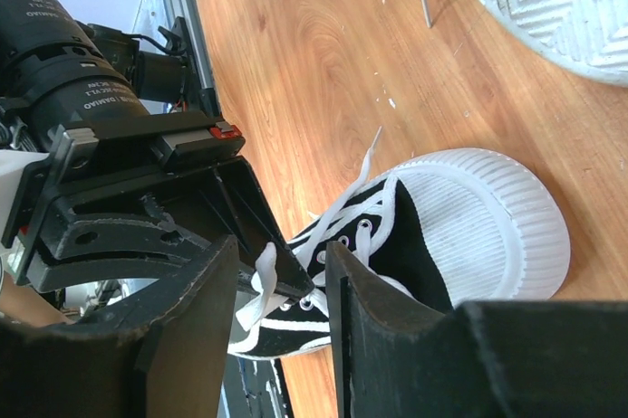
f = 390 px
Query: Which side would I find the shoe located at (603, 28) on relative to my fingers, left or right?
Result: right
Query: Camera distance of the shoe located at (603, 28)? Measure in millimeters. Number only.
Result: 134
